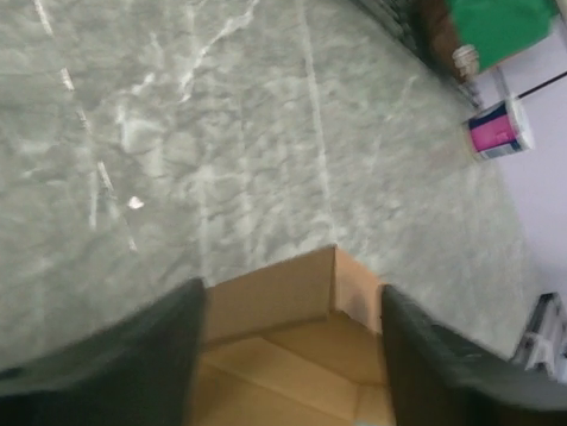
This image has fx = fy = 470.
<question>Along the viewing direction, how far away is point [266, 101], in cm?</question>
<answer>~29.2 cm</answer>
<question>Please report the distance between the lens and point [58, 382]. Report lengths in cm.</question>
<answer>~6.9 cm</answer>
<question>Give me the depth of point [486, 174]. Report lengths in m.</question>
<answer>~0.598 m</answer>
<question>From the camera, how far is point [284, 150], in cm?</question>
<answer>~29.1 cm</answer>
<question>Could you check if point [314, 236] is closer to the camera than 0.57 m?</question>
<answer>yes</answer>
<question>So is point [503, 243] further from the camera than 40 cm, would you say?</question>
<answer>yes</answer>
